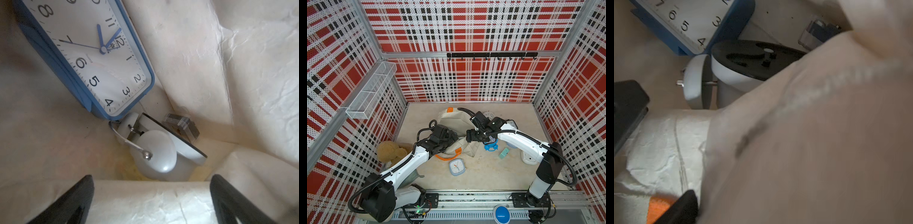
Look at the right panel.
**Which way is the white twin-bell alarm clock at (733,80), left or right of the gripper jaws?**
The answer is left.

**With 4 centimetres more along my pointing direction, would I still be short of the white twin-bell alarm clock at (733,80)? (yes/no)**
yes

